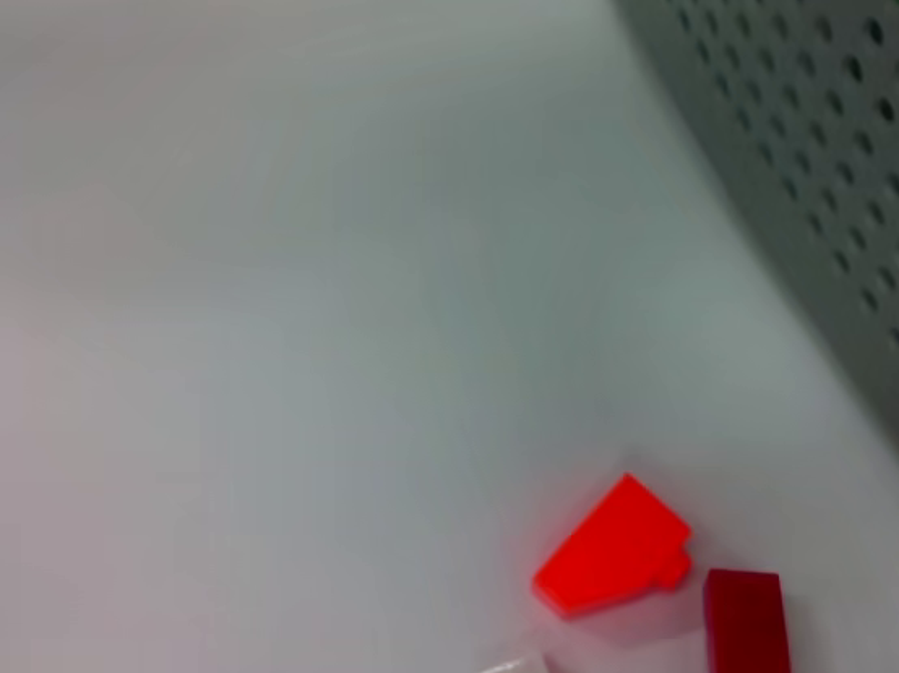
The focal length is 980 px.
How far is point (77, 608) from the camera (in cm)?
22.1
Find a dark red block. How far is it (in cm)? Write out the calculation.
Position in the image: (745, 636)
Opposite edges: (706, 630), (786, 630)
Span in pixels = 786 - 706 = 80 px
Real span ≈ 1.7 cm
Distance from the camera = focal length × real span / span in pixels = 980 × 1.7 / 80 = 20.8 cm
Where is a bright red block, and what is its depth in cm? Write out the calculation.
Position in the image: (614, 568)
Opposite edges: (570, 618), (669, 509)
Span in pixels = √((669 - 570)² + (618 - 509)²) = 147 px
Real span ≈ 3.3 cm
Distance from the camera = focal length × real span / span in pixels = 980 × 3.3 / 147 = 22.0 cm
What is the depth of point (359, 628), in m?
0.22
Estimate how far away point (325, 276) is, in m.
0.26
